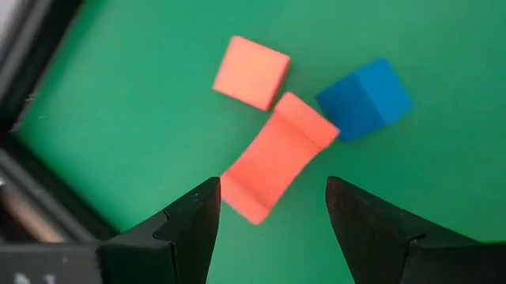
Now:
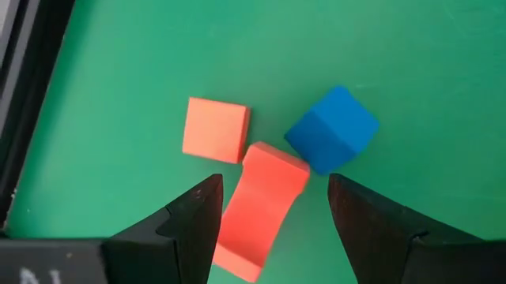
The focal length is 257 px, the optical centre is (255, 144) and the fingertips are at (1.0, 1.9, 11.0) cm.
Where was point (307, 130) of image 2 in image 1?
[341, 95]
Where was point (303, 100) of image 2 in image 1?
[343, 64]
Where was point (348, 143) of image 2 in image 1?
[380, 112]
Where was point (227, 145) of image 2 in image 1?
[260, 91]
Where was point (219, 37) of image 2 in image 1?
out of view
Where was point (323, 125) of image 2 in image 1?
[359, 90]
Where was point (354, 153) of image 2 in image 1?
[384, 123]
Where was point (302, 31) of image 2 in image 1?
out of view
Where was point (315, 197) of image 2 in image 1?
[334, 159]
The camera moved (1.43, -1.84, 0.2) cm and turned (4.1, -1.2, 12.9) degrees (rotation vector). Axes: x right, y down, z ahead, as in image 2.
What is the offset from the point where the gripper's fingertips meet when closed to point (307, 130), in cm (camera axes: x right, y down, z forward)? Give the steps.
In image 1: (341, 95)
Lens distortion: small
Without the rotation = (341, 95) rotated by (-4.1, 1.2, -12.9) degrees = (335, 95)
Shift in y = 95 - 130 = -35 px
Pixels from centre = 95 - 144 = -49 px
Depth = (focal length × move down - pixels from centre × move ahead) / shift = (257 × (-1.84) - (-49) × 0.2) / (-35) = (-472.88 - (-9.8)) / (-35) = -463.08 / (-35) = 13.2 cm
Right of the camera = (x - centre x) × depth / focal length = (307 - 255) × 13.2 / 257 = 2.7 cm
Down from the camera = (y - centre y) × depth / focal length = (130 - 144) × 13.2 / 257 = -0.7 cm
Offset = (right, down, depth) - fingertips = (2.7, -0.7, 13.2) - (1.0, 1.9, 11.0) = (1.7, -2.6, 2.2) cm
Between the fingers? no
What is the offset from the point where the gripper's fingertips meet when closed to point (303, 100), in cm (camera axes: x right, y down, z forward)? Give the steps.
In image 1: (343, 64)
Lens distortion: small
Without the rotation = (343, 64) rotated by (-4.1, 1.2, -12.9) degrees = (329, 65)
Shift in y = 65 - 100 = -35 px
Pixels from centre = 65 - 144 = -79 px
Depth = (focal length × move down - pixels from centre × move ahead) / shift = (257 × (-1.84) - (-79) × 0.2) / (-35) = (-472.88 - (-15.8)) / (-35) = -457.08 / (-35) = 13.1 cm
Right of the camera = (x - centre x) × depth / focal length = (303 - 255) × 13.1 / 257 = 2.4 cm
Down from the camera = (y - centre y) × depth / focal length = (100 - 144) × 13.1 / 257 = -2.2 cm
Offset = (right, down, depth) - fingertips = (2.4, -2.2, 13.1) - (1.0, 1.9, 11.0) = (1.4, -4.1, 2.1) cm
Between the fingers? no
